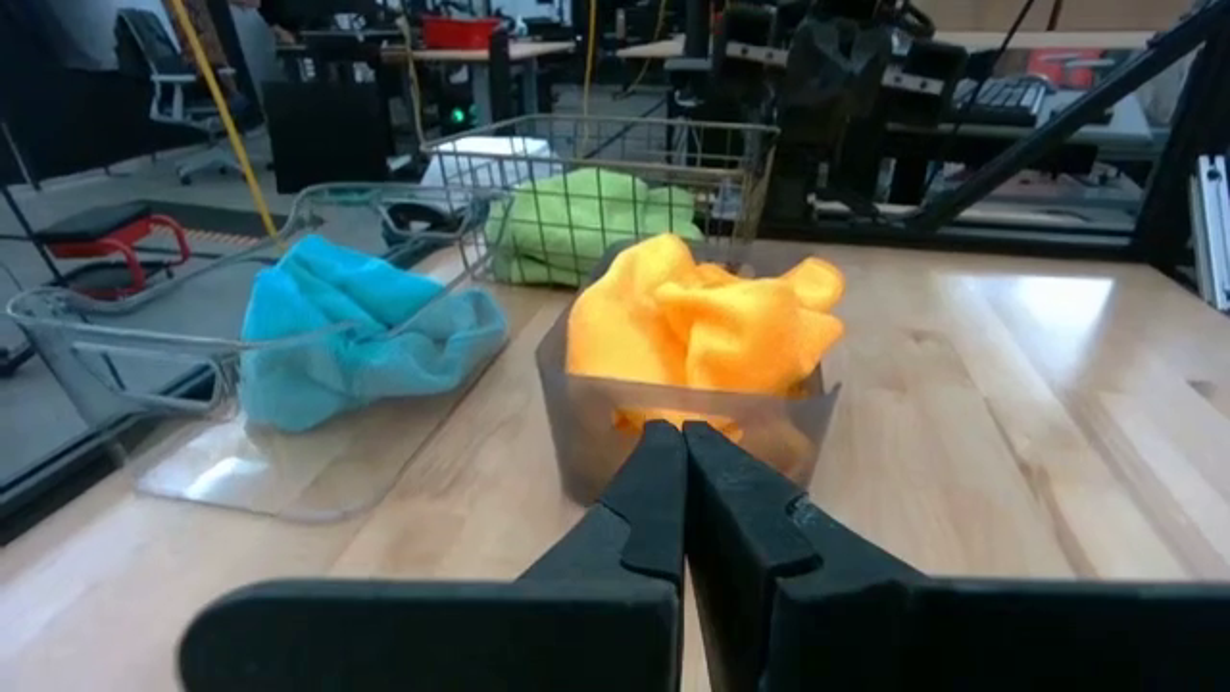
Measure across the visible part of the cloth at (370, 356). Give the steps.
True size ≈ 12.3 cm
Edge pixels: (247, 316), (457, 385)
Size in the image = √((457 - 247)² + (385 - 316)²) = 221 px
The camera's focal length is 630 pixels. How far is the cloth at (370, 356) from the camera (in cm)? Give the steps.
Distance from the camera = focal length × true size / size in the image = 630 × 12.3 / 221 = 35.1 cm
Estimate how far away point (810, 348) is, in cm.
32.0
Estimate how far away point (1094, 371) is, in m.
0.44
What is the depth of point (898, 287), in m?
0.57
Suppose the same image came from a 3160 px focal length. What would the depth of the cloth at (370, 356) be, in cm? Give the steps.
Distance from the camera = focal length × true size / size in the image = 3160 × 12.3 / 221 = 175.9 cm
